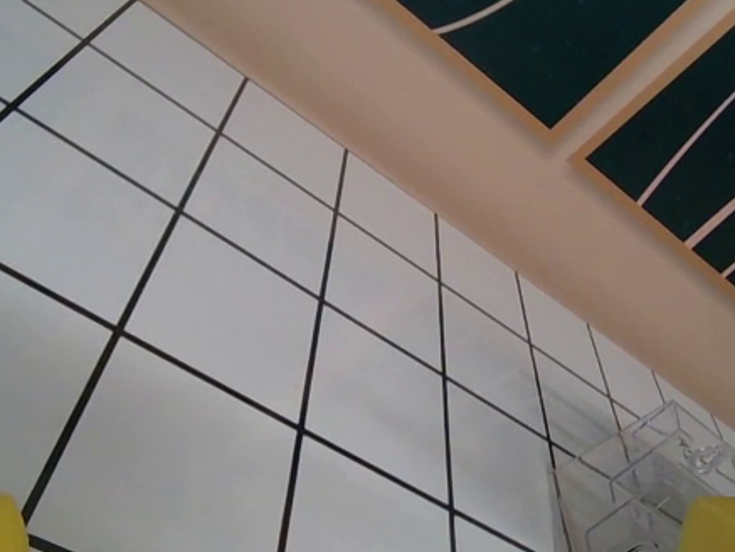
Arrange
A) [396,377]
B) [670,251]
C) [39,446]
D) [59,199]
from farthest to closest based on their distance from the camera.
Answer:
1. [670,251]
2. [396,377]
3. [59,199]
4. [39,446]

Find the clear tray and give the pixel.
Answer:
[633, 517]

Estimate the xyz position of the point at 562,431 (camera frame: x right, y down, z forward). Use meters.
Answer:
(0.143, 0.115, 0.492)

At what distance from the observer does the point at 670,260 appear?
64.8 cm

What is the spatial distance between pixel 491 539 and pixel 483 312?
205 millimetres

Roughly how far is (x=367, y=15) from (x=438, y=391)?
0.298 metres

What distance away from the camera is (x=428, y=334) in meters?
0.458

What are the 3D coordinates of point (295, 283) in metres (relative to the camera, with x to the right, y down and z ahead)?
(-0.043, 0.005, 0.397)

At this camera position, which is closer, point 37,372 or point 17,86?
point 37,372

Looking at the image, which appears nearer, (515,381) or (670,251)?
(515,381)

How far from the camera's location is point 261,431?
30.8cm

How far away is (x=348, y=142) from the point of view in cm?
56.6

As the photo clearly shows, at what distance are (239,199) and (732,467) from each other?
0.567 m

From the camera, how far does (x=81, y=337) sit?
27.6 cm

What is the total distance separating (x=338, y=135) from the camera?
0.562 metres

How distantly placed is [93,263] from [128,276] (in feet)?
0.057

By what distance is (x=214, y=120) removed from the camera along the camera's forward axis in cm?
45.4

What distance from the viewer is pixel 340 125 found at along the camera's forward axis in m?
0.565
